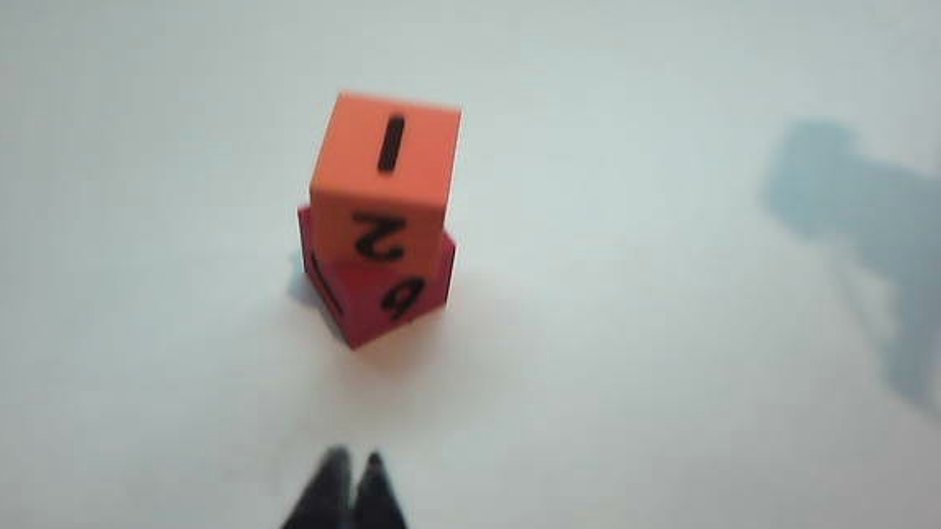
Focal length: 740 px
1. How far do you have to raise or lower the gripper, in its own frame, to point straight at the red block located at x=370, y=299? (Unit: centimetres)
Down: 11.4 cm.
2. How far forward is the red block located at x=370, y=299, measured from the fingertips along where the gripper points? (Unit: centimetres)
About 18.3 cm.
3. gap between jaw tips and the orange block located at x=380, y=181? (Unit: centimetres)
About 18.0 cm.
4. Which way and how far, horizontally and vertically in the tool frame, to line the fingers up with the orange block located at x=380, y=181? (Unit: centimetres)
Left: 1.0 cm and down: 5.2 cm.
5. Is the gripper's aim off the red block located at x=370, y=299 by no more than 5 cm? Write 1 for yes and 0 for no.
0
